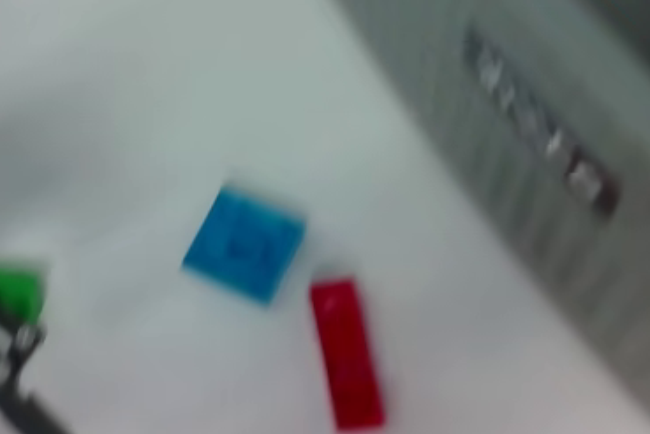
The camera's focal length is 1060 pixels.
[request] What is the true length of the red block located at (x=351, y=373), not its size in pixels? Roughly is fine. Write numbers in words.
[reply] two inches
